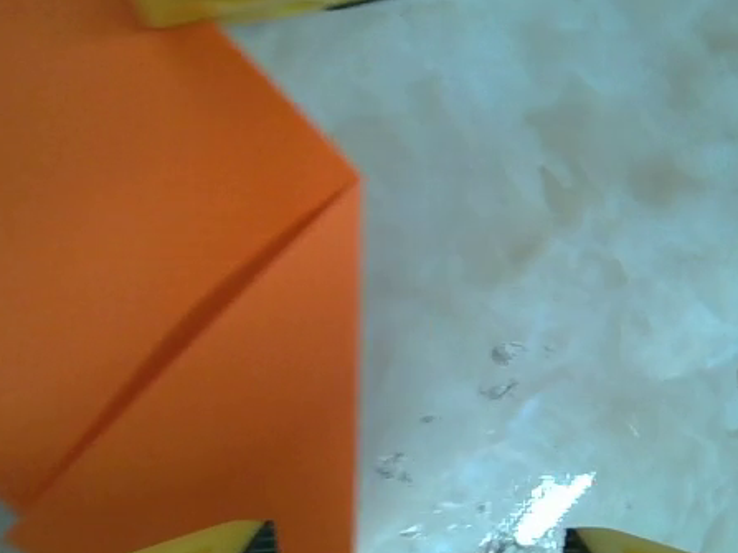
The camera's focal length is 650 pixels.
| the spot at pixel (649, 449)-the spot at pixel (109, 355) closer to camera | the spot at pixel (109, 355) |
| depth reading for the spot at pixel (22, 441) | 128 mm |
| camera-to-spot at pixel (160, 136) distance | 136 mm |
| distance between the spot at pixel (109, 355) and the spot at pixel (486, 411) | 98 mm |
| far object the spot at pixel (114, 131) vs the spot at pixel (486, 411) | the spot at pixel (486, 411) |
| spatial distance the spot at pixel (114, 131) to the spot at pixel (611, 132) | 153 mm |
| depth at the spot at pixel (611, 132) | 213 mm |
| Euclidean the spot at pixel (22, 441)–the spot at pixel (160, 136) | 66 mm |
